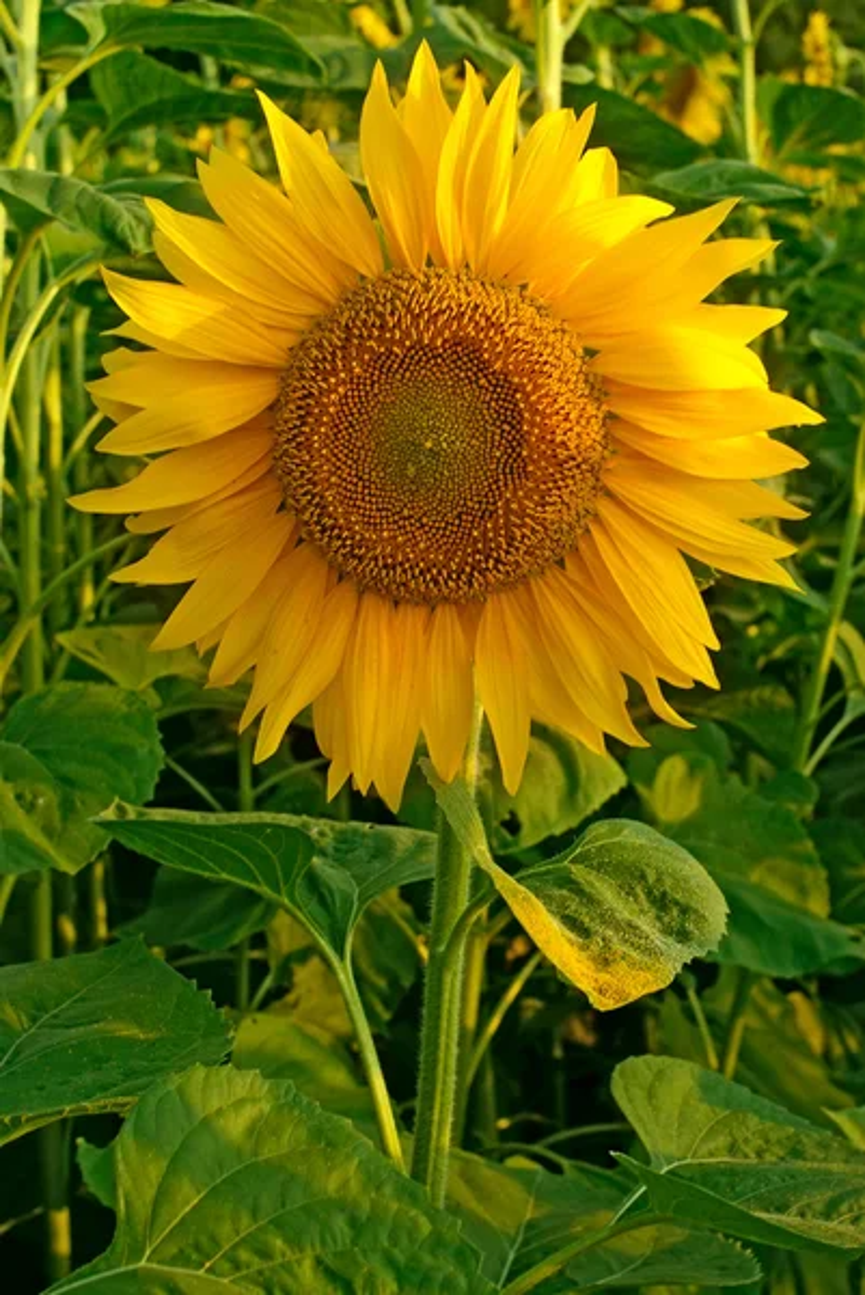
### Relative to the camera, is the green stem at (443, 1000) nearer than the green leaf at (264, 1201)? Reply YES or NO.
NO.

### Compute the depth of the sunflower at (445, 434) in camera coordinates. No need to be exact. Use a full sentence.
The depth of the sunflower at (445, 434) is 826 millimeters.

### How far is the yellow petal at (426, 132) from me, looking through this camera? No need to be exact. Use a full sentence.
The yellow petal at (426, 132) has a depth from the camera of 788 millimeters.

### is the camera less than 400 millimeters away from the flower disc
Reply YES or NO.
NO.

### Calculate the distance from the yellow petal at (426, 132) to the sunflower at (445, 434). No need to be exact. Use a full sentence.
The segment joining the yellow petal at (426, 132) and the sunflower at (445, 434) has a length of 94 millimeters.

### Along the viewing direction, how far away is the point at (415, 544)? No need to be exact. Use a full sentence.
The estimated depth of the point at (415, 544) from the camera is 828 millimeters.

